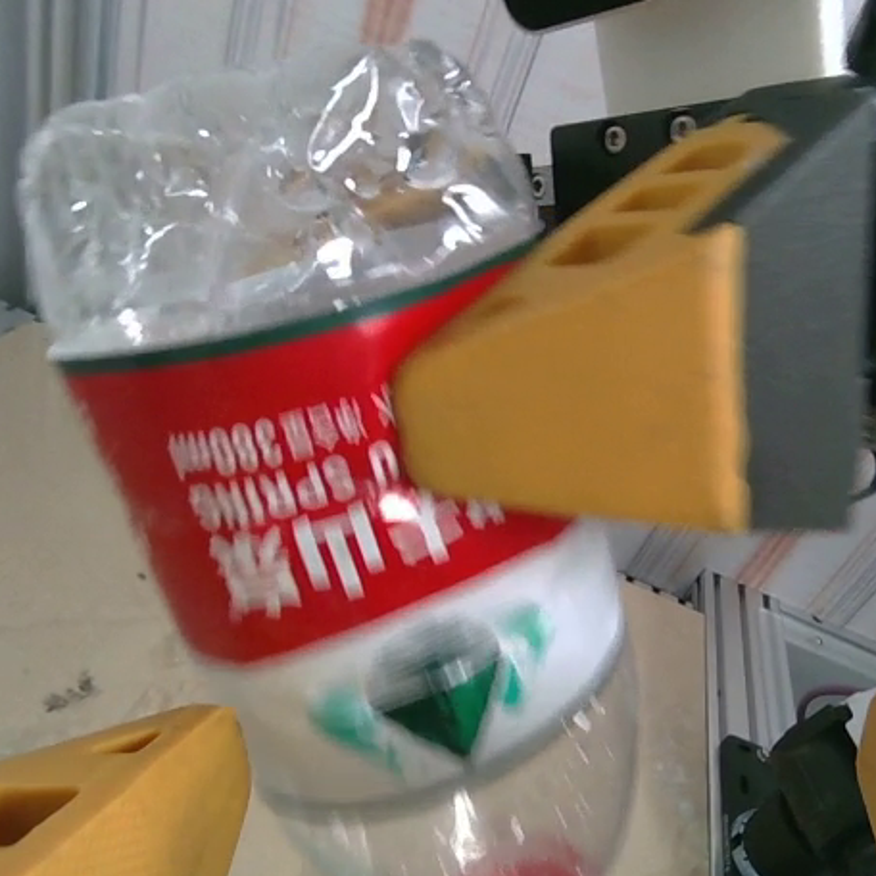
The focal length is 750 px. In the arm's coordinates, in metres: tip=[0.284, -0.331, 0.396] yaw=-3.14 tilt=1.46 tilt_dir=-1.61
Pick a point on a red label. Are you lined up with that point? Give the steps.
Red label: pixel (250, 446)
Spot straight below the gripper: (512, 784)
Offset right in the picture ≈ -0.042 m
Offset up in the picture ≈ 0.005 m
Picture right, in the arm's axes = (cos(yaw), sin(yaw)) = (cos(-3.14), sin(-3.14)) = (-1.000, -0.002)
Picture up, in the arm's axes = (-sin(yaw), cos(yaw)) = (0.002, -1.000)
Move = offset right * picture right + offset up * picture up = -0.042 * (-1.000, -0.002) + 0.005 * (0.002, -1.000) = (0.042, -0.005) m
New position = tip + move = (0.284, -0.331) + (0.042, -0.005) = (0.326, -0.336) m
Length of the move = sqrt(0.042^2 + (-0.005)^2) = 0.042 m
Lined up (within 0.02 m)? 0.042 >= 0.02, so no
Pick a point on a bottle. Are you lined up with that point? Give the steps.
Bottle: pixel (250, 241)
Spot straight below the gripper: (512, 784)
Offset right in the picture ≈ -0.049 m
Offset up in the picture ≈ 0.017 m
Picture right, in the arm's axes = (cos(yaw), sin(yaw)) = (cos(-3.14), sin(-3.14)) = (-1.000, -0.002)
Picture up, in the arm's axes = (-sin(yaw), cos(yaw)) = (0.002, -1.000)
Move = offset right * picture right + offset up * picture up = -0.049 * (-1.000, -0.002) + 0.017 * (0.002, -1.000) = (0.049, -0.017) m
New position = tip + move = (0.284, -0.331) + (0.049, -0.017) = (0.333, -0.348) m
Length of the move = sqrt(0.049^2 + (-0.017)^2) = 0.052 m
Lined up (within 0.02 m)? 0.052 >= 0.02, so no
